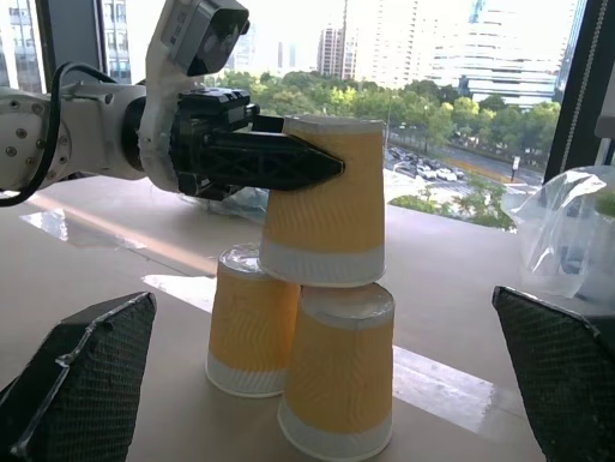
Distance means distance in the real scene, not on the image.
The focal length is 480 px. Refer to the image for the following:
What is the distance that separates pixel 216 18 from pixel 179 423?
227mm

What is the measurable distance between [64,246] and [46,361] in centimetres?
49.1

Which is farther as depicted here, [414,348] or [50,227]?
[50,227]

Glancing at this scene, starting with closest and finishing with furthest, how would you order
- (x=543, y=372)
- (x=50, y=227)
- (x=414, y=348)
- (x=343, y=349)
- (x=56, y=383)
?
(x=56, y=383)
(x=543, y=372)
(x=343, y=349)
(x=414, y=348)
(x=50, y=227)

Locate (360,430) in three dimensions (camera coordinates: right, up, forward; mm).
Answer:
(29, -108, 256)

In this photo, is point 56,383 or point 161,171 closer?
point 56,383

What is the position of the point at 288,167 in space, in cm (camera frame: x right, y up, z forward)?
(-1.0, 3.2, 24.2)

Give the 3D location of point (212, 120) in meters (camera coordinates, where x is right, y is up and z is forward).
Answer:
(-0.054, 0.062, 0.271)

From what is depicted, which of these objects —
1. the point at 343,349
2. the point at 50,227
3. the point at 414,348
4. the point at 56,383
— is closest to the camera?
the point at 56,383

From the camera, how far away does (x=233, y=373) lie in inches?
11.85

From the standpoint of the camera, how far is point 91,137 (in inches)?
11.70

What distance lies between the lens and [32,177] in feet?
0.946

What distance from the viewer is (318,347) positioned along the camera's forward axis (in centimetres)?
25.4

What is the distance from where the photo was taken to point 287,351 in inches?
11.97

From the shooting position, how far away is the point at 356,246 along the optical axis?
0.251 meters

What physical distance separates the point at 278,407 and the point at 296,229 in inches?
4.69

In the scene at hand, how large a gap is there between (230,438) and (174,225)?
369mm

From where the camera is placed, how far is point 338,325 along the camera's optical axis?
9.75 inches

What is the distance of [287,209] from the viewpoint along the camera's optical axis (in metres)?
0.252

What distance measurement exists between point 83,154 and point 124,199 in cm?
38.7

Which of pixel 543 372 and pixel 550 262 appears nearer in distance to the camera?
pixel 543 372

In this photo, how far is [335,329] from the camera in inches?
9.79

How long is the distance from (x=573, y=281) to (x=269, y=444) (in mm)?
272
